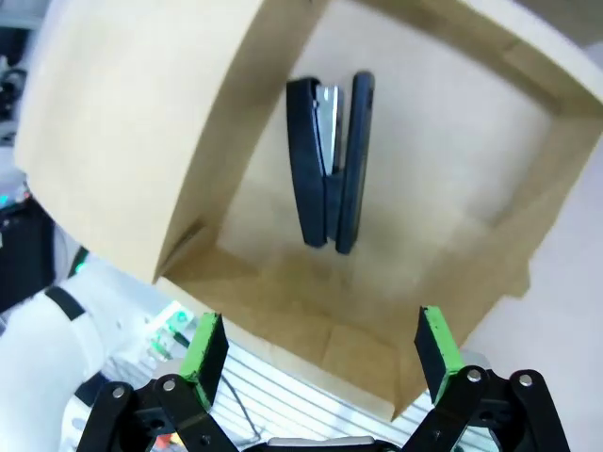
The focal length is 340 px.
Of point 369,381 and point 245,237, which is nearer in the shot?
point 369,381

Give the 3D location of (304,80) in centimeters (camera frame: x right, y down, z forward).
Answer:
(0.2, -9.6, 20.1)

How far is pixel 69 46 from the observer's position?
18.6cm

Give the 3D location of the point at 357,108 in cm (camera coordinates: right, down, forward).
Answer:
(3.4, -7.6, 19.7)

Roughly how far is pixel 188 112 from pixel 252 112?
0.175ft

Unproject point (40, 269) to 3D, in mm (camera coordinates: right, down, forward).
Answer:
(-1523, 214, 1581)

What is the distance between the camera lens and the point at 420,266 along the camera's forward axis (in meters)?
0.244

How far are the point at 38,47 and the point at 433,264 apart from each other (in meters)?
0.473

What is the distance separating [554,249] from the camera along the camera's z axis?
0.701ft

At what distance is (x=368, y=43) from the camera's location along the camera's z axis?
0.676 ft

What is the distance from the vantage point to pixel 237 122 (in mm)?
199

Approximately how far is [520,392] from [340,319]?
19.9 cm

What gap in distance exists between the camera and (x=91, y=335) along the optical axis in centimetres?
31.2

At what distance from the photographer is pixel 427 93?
0.679ft

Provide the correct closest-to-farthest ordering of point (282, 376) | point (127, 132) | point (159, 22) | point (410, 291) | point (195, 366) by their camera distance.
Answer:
point (195, 366)
point (159, 22)
point (127, 132)
point (410, 291)
point (282, 376)

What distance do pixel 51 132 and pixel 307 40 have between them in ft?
0.654

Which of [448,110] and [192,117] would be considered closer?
[192,117]

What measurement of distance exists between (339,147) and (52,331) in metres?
0.320

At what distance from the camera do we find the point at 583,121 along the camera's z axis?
5.52 inches

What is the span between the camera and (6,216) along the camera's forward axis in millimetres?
1342

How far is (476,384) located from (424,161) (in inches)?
6.67

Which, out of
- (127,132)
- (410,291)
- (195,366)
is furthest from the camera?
(410,291)
